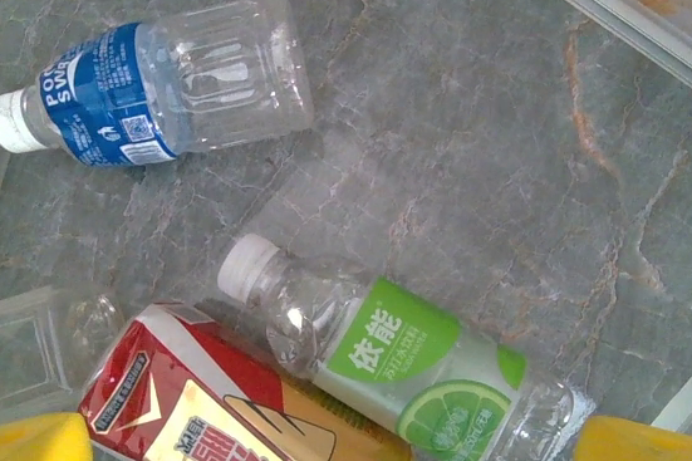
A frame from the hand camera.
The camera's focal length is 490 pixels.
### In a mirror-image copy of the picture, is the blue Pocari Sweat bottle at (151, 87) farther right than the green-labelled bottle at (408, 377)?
yes

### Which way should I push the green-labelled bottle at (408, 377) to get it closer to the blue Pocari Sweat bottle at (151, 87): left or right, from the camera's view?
left

